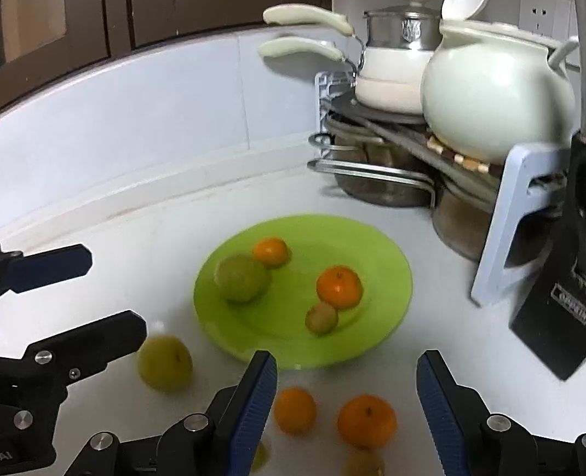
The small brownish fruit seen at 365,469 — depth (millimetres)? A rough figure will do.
174
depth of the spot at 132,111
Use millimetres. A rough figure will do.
478
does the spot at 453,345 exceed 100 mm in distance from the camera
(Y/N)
Y.
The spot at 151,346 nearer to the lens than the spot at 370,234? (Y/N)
Y.
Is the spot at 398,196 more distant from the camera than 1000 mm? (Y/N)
N.
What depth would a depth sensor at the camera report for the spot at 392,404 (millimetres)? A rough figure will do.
232
